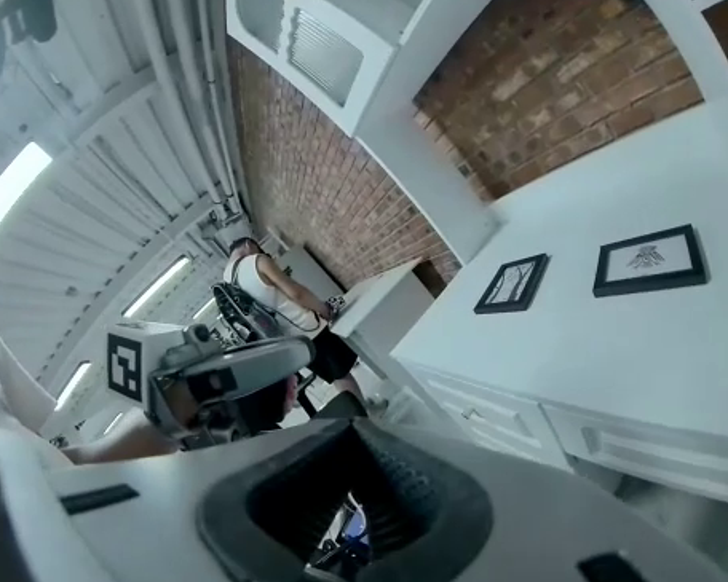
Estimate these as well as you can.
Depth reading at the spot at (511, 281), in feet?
About 1.5 ft.

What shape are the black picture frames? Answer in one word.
Rectangular

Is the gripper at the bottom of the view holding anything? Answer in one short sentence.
No, it doesn't appear to be holding anything.

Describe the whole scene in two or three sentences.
A tilted wide-angle view shows a room with brick walls, a white ceiling with pipes and bright lights, and white furniture. Two black-framed pictures lie on a white surface with drawers below it. Further back, a person in a white sleeveless top with a dark backpack stands at another white surface.

